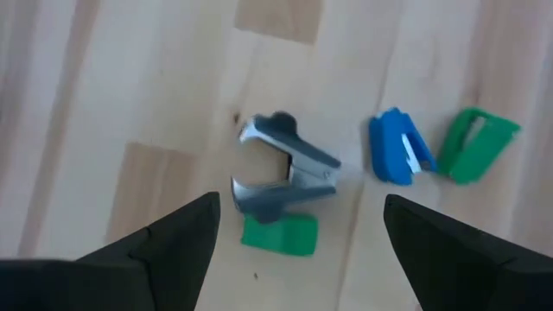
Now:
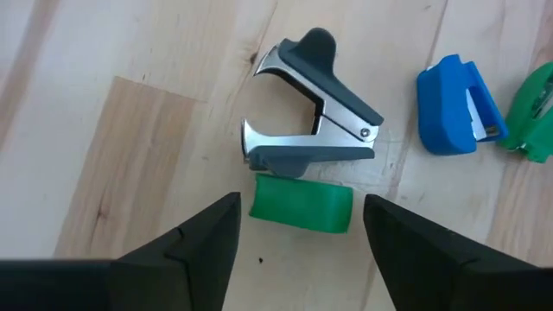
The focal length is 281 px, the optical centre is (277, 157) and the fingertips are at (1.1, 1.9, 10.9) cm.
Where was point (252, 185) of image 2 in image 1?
[242, 220]
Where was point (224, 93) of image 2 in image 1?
[216, 147]
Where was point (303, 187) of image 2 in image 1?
[280, 225]
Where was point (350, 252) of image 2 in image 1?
[321, 269]
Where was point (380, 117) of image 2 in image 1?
[338, 162]
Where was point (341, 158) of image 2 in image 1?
[309, 197]
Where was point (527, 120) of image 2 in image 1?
[453, 153]
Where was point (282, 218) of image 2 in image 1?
[266, 246]
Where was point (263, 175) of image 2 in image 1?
[250, 216]
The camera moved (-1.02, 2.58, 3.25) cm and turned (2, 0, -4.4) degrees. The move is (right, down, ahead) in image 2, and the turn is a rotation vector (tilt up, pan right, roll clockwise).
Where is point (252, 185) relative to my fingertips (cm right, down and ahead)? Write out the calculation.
Same point in image 1: (242, 220)
Lens distortion: small
Corrected for the turn = (242, 220) rotated by (-2, 0, 4.4) degrees = (237, 227)
Shift in y = 227 - 185 = 42 px
Pixels from centre = 227 - 157 = 70 px
Depth = (focal length * move down - pixels from centre * move ahead) / shift = (281 * 2.58 - 70 * 3.25) / 42 = (724.98 - 227.5) / 42 = 497.48 / 42 = 11.8 cm
Right of the camera = (x - centre x) * depth / focal length = (252 - 277) * 11.8 / 281 = -1.0 cm
Down from the camera = (y - centre y) * depth / focal length = (185 - 157) * 11.8 / 281 = 1.2 cm
Offset = (right, down, depth) - fingertips = (-1.0, 1.2, 11.8) - (1.1, 1.9, 10.9) = (-2.1, -0.7, 0.9) cm
If I closed now, would that point be between the fingertips? maybe
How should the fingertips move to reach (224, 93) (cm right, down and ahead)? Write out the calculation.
Same point in image 1: (216, 147)
Lens distortion: small
Corrected for the turn = (216, 147) rotated by (-2, 0, 4.4) degrees = (217, 152)
Shift in y = 152 - 93 = 59 px
Pixels from centre = 152 - 157 = -5 px
Depth = (focal length * move down - pixels from centre * move ahead) / shift = (281 * 2.58 - (-5) * 3.25) / 59 = (724.98 - (-16.25)) / 59 = 741.23 / 59 = 12.6 cm
Right of the camera = (x - centre x) * depth / focal length = (224 - 277) * 12.6 / 281 = -2.4 cm
Down from the camera = (y - centre y) * depth / focal length = (93 - 157) * 12.6 / 281 = -2.9 cm
Offset = (right, down, depth) - fingertips = (-2.4, -2.9, 12.6) - (1.1, 1.9, 10.9) = (-3.5, -4.8, 1.7) cm
If I closed now, would that point be between the fingertips? no
